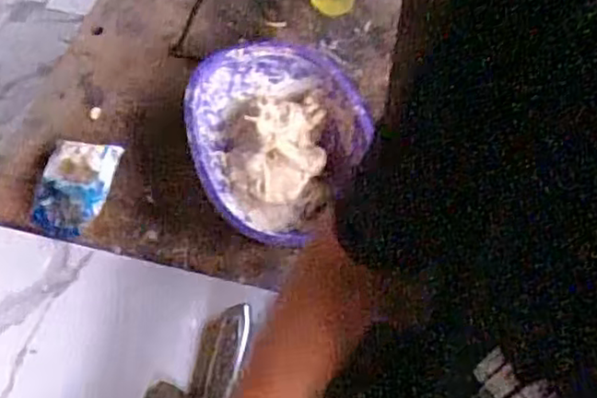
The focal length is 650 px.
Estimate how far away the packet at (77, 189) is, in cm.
80.0
